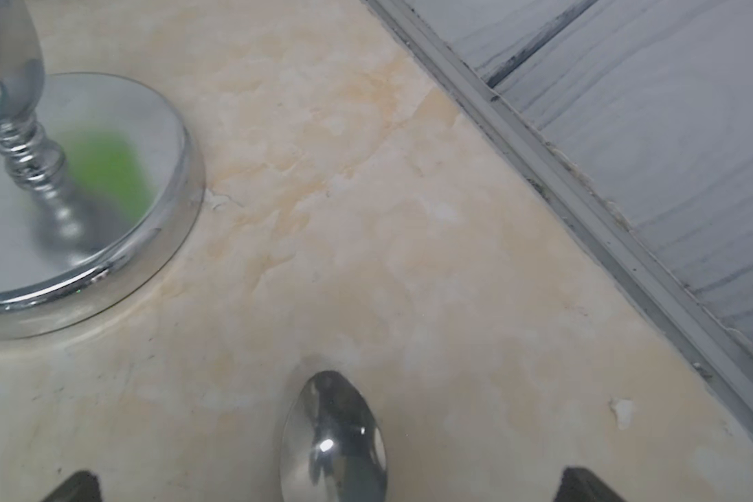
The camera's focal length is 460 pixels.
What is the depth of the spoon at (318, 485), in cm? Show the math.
True span ≈ 3.5 cm
Edge pixels: (280, 487), (386, 484)
Span in the image = √((386 − 280)² + (487 − 484)²) = 106 px
Distance from the camera = focal length × true span ÷ span in the image = 460 × 3.5 ÷ 106 = 15.2 cm
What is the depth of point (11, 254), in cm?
18.8
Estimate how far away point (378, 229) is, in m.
0.224
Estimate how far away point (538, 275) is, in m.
0.211
